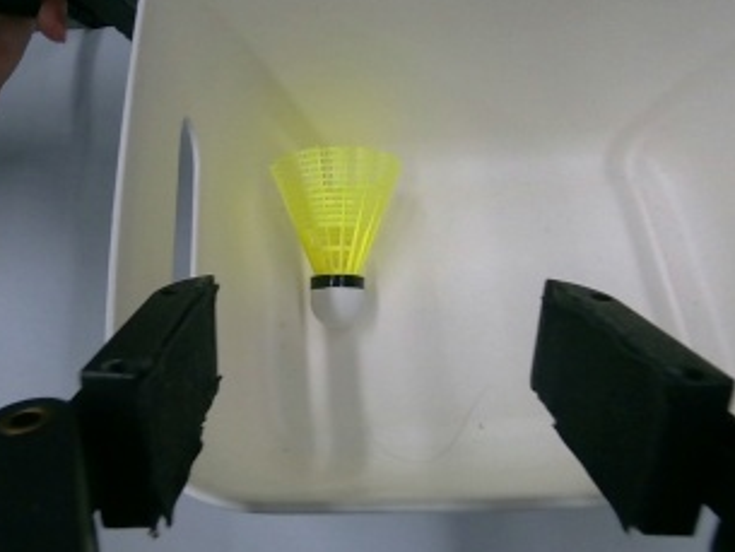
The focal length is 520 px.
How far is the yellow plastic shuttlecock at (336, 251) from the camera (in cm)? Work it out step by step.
True size: about 8.2 cm
Endpoints: (336, 148), (336, 324)
Apparent size = 324 - 148 = 176 px
Distance from the camera = focal length * true size / apparent size = 520 * 8.2 / 176 = 24.2 cm
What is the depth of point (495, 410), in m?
0.25
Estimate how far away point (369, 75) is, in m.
0.24
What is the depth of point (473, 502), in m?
0.11
